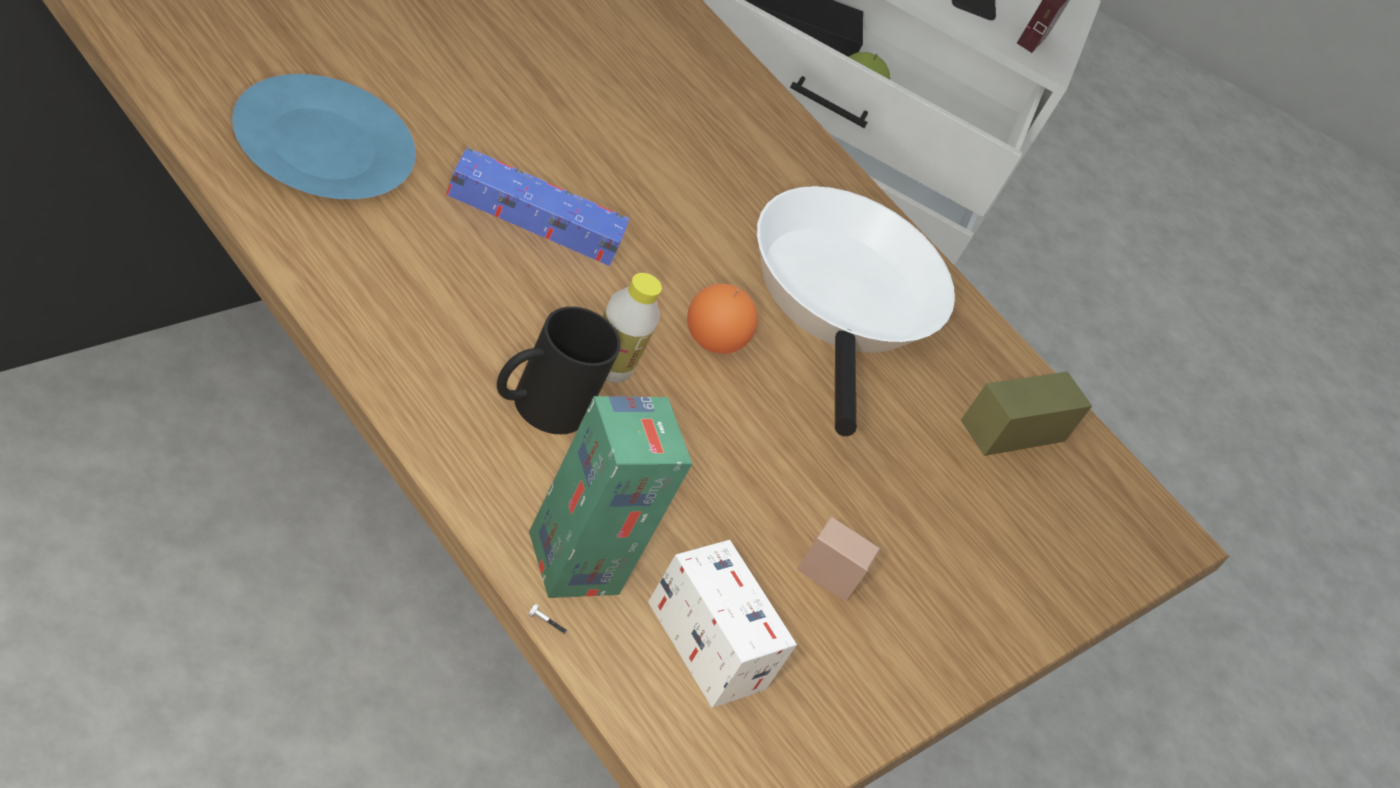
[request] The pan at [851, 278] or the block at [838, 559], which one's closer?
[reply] the block
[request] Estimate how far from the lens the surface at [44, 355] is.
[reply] 2.72m
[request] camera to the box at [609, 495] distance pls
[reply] 1.53m
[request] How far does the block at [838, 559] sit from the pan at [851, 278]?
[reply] 0.46m
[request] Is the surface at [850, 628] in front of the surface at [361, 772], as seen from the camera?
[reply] yes
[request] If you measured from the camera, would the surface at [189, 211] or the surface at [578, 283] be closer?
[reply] the surface at [578, 283]
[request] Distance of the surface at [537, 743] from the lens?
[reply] 2.59m
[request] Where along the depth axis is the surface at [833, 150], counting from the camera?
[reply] 2.24m
